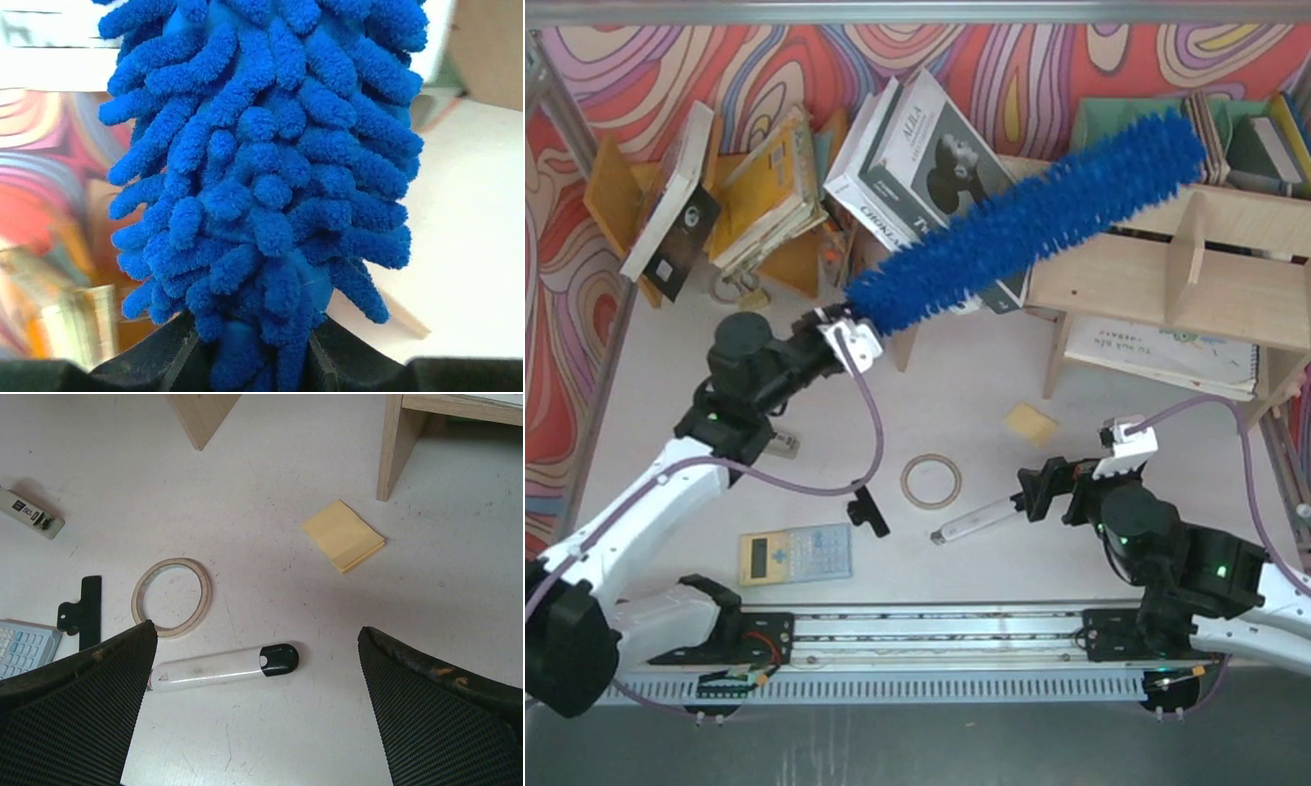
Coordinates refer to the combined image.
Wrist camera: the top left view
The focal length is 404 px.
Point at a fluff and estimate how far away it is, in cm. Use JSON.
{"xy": [268, 154], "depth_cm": 9.2}
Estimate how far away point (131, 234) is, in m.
0.111
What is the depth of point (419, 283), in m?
0.419
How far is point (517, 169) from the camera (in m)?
0.401
